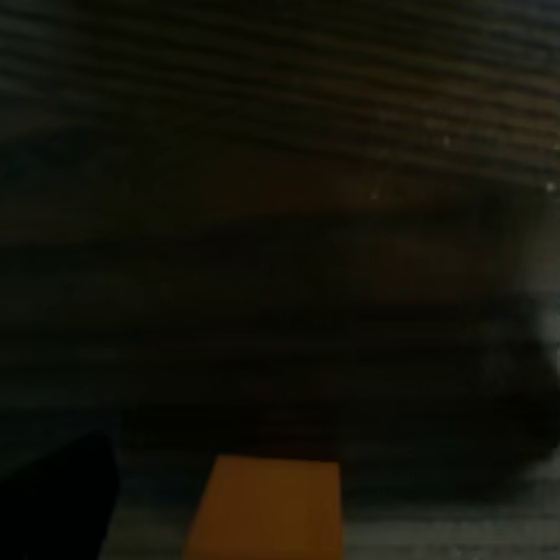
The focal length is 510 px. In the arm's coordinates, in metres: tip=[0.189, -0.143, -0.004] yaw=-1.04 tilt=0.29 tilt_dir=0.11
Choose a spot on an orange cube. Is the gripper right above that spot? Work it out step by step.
Orange cube: at (263, 506)
Where the gripper would land: (345, 444)
Error right in the image ≈ -0.015 m
Error up in the image ≈ -0.006 m
Image right, in the arm's axes = (cos(yaw), sin(yaw)) = (cos(-1.04), sin(-1.04)) = (0.506, -0.862)
Image up, in the arm's axes = (-sin(yaw), cos(yaw)) = (0.862, 0.506)
Move = error right × image right + error up × image up = -0.015 × (0.506, -0.862) + (-0.006) × (0.862, 0.506) = (-0.013, 0.010) m
Goal = tip + move = (0.189, -0.143) + (-0.013, 0.010) = (0.176, -0.133) m
Length of the move = √((-0.013)² + 0.010²) = 0.016 m
Lined up (within 0.02 m)? 0.016 < 0.02, so yes
